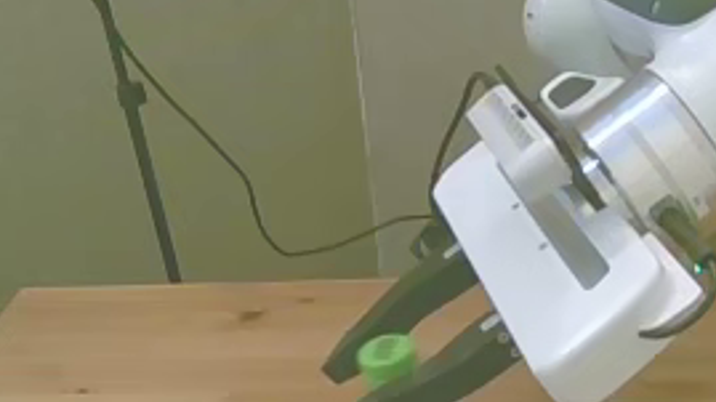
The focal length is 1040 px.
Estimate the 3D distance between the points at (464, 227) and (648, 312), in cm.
13.9
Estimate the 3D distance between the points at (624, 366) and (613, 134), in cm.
11.1
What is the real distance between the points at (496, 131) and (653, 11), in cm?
11.6
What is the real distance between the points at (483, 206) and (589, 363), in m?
0.14
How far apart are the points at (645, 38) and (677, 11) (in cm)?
2.6
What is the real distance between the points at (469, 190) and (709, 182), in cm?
14.3
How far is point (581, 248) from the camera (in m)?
0.49
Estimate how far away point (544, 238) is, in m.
0.50
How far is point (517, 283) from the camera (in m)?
0.49
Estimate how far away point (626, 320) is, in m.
0.44
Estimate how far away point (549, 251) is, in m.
0.49
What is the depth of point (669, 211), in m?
0.48
